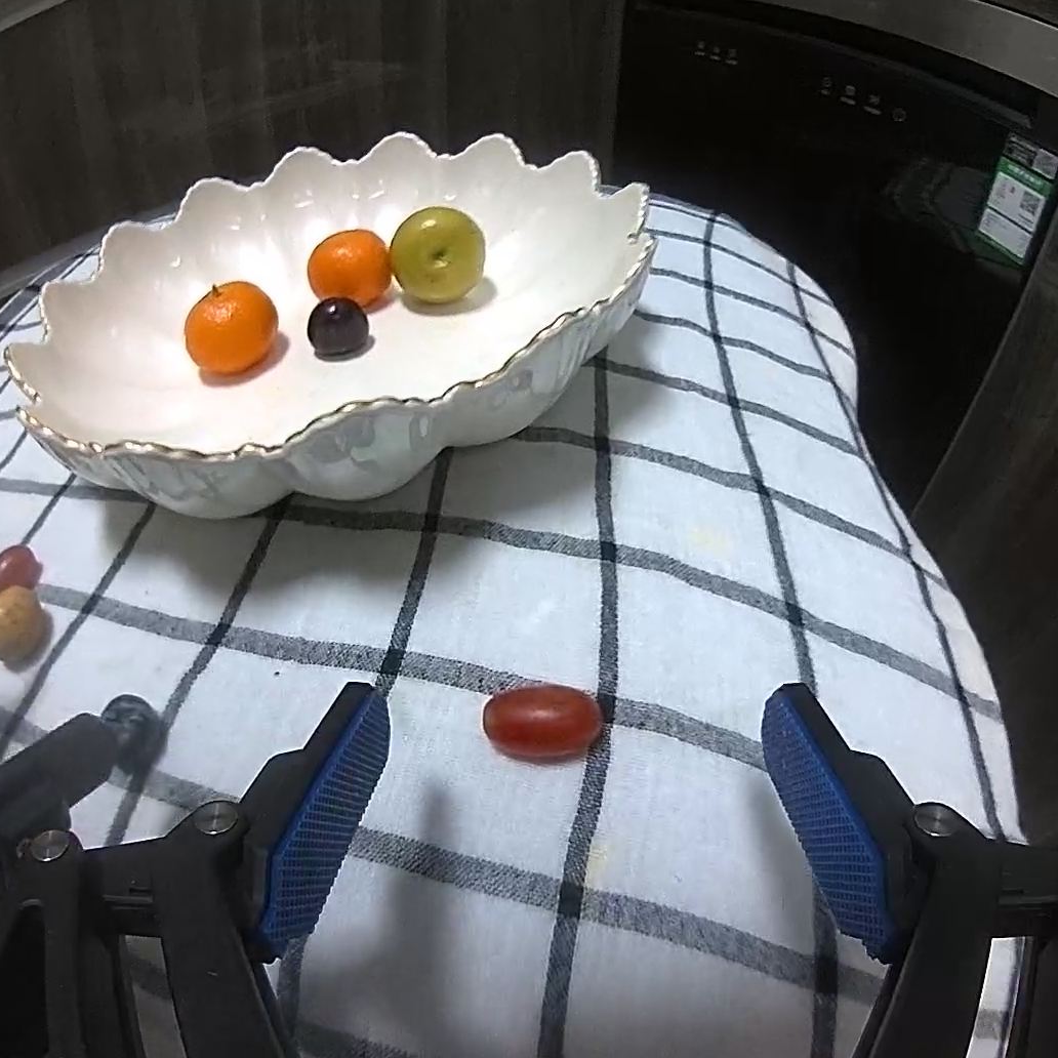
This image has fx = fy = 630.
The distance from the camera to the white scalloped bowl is 6.2 inches.
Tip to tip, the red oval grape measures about 1.2 inches.
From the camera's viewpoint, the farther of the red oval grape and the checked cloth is the checked cloth.
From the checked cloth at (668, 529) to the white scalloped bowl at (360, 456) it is 4.0 inches.
